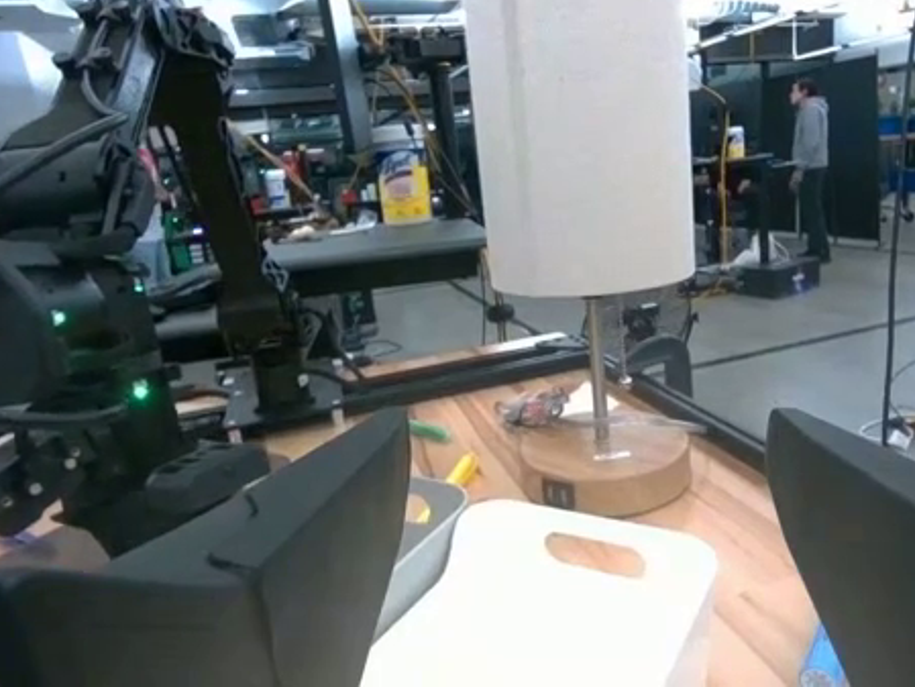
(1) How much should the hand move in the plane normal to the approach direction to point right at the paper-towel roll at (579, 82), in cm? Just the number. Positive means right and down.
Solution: 1.9, -5.3
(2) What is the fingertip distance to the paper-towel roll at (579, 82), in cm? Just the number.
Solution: 33.2
